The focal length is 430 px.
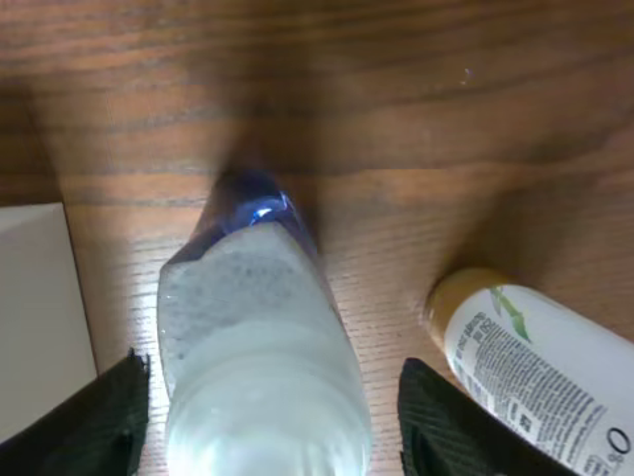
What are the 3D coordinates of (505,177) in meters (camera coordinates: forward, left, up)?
(0.207, -0.086, 0.028)

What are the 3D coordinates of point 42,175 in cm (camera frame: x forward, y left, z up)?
(17.7, 12.1, 2.8)

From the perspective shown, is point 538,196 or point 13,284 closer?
point 13,284

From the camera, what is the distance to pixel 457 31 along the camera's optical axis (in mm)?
187

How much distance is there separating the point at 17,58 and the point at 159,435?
19.1cm

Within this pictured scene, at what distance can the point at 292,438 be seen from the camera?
76mm

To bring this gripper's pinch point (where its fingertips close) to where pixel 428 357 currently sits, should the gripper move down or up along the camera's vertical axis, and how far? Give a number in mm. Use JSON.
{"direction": "down", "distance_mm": 27}

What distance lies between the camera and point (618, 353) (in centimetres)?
13.9

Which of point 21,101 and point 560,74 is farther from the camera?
point 560,74

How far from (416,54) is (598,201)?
0.11 metres

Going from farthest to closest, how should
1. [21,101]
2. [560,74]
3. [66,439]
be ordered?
[560,74], [21,101], [66,439]

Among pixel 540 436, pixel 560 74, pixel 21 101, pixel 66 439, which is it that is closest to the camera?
pixel 66 439

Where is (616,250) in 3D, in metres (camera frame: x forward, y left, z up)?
(0.224, -0.145, -0.006)

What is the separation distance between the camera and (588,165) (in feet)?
0.69

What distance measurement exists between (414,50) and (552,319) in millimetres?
119

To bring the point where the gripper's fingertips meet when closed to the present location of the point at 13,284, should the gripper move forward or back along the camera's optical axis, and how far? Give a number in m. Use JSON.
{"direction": "forward", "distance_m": 0.042}

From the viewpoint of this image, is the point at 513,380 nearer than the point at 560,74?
Yes

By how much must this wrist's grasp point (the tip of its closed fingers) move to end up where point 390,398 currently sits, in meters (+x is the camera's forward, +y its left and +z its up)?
(0.135, -0.048, -0.050)

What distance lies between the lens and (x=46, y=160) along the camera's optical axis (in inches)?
6.90

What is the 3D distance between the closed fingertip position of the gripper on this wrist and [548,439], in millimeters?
90

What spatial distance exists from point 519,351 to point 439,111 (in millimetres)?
103

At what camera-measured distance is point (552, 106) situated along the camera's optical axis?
7.91 inches

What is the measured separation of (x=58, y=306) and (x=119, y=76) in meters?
0.10

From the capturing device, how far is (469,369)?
0.17m

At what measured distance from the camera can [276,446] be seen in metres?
0.07

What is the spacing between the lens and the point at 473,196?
207mm

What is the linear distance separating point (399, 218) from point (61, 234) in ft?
0.50
